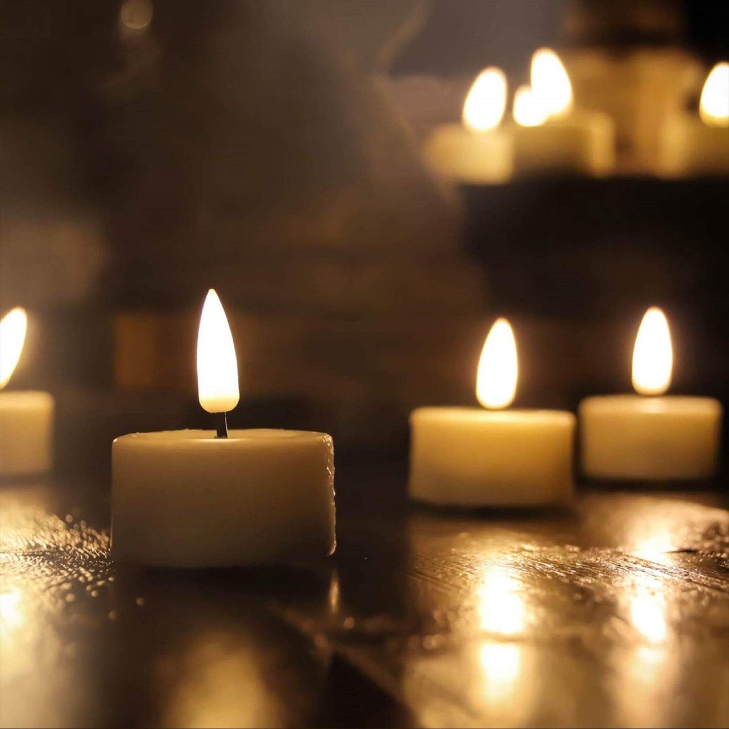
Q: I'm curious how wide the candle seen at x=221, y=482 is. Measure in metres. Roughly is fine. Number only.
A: 0.04
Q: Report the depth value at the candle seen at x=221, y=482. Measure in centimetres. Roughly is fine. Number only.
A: 26
